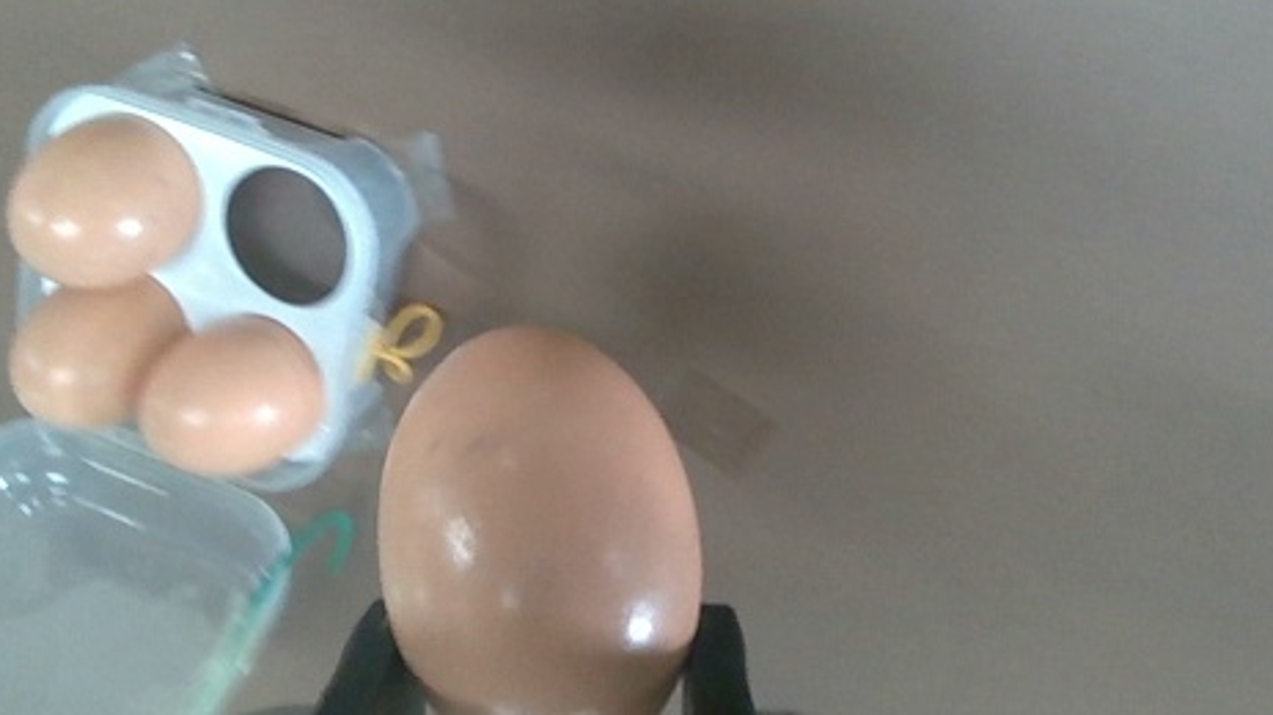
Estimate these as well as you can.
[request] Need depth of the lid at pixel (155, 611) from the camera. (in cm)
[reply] 35 centimeters, roughly.
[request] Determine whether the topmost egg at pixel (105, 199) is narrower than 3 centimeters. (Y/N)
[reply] N
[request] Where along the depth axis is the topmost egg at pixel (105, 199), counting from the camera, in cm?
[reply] 27 centimeters from the camera.
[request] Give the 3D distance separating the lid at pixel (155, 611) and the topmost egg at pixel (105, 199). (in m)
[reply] Roughly 0.15 meters.
